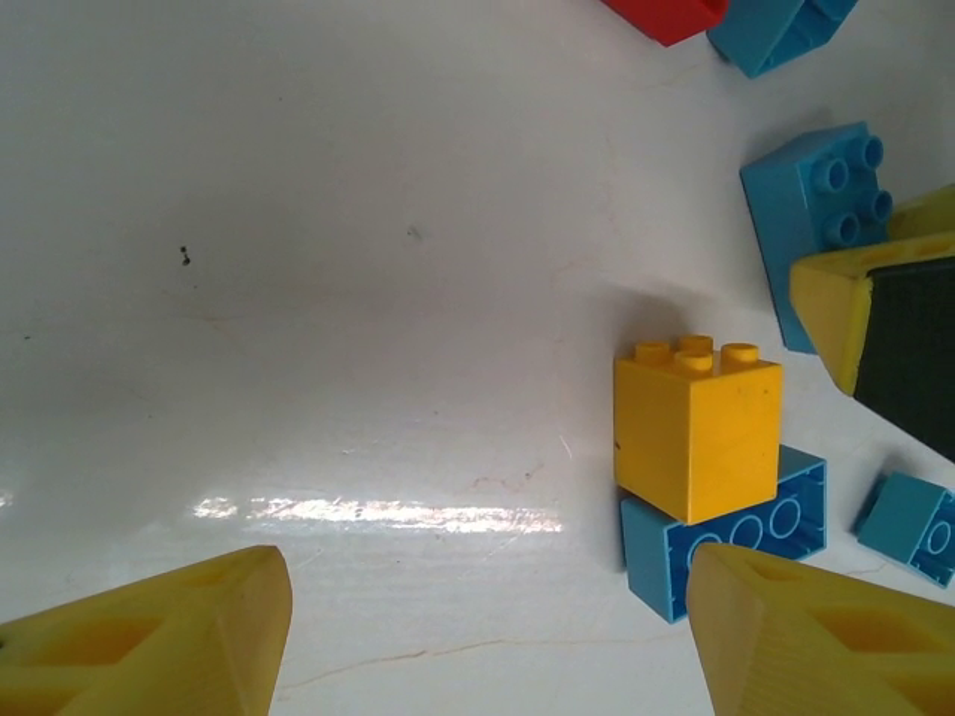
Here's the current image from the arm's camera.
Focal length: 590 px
Sweeping upward from the bottom border of the picture, would the long blue lego at (816, 200) be reached before the yellow lego at (697, 410)?
No
Which side edge of the image is the yellow lego at (697, 410) close to, left or right?
Right
